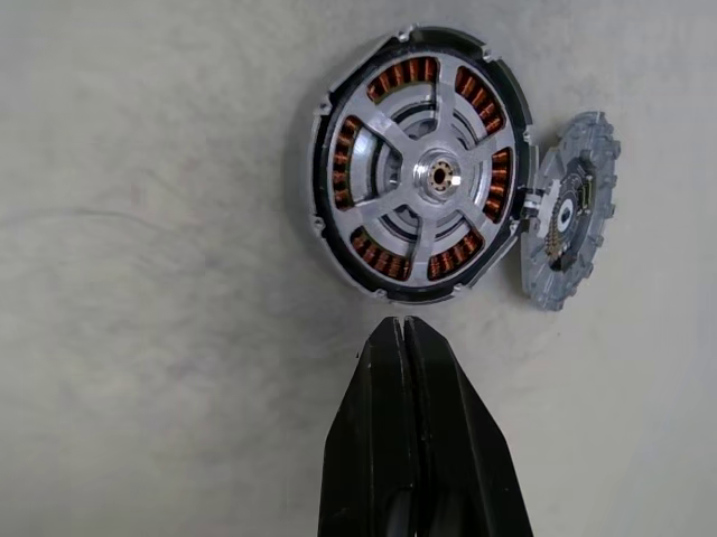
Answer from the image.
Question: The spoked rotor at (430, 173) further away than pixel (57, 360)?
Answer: Yes

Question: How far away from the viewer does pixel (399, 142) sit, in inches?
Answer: About 4.5in

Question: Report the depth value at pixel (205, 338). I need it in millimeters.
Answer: About 121mm

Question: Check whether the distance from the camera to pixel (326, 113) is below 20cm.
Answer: Yes

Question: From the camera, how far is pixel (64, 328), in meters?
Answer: About 0.104m

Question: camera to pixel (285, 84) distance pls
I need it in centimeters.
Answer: About 12.5cm

